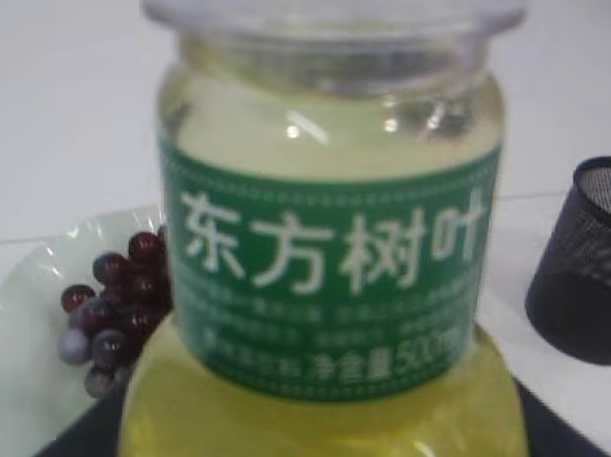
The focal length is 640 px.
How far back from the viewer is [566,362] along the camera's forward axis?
1.329 feet

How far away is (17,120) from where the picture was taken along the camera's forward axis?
0.57 m

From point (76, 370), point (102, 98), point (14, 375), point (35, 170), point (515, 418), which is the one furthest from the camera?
point (102, 98)

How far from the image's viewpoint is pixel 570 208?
15.01 inches

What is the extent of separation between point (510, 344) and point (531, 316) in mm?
30

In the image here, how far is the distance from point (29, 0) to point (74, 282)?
0.56 metres

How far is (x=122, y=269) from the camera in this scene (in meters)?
0.35

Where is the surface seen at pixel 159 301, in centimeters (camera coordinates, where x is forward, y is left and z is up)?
(35.0, 8.0, -4.0)

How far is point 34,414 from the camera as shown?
0.30 metres

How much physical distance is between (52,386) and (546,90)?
24.22 inches

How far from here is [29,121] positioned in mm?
572

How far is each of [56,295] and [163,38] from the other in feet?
1.51

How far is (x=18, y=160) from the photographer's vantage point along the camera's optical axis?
52.4cm

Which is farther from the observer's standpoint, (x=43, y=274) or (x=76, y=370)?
(x=43, y=274)

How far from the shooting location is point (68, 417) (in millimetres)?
320

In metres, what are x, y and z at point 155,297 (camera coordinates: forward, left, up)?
(0.350, 0.082, -0.038)

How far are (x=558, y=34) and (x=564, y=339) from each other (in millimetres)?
599

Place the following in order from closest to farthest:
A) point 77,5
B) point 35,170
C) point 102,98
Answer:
point 35,170
point 102,98
point 77,5

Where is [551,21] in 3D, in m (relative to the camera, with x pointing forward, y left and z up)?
(0.912, -0.348, 0.293)

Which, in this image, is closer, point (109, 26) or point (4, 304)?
point (4, 304)

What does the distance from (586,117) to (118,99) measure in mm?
482

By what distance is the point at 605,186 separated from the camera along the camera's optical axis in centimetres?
41.5

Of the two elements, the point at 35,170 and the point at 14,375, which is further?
the point at 35,170
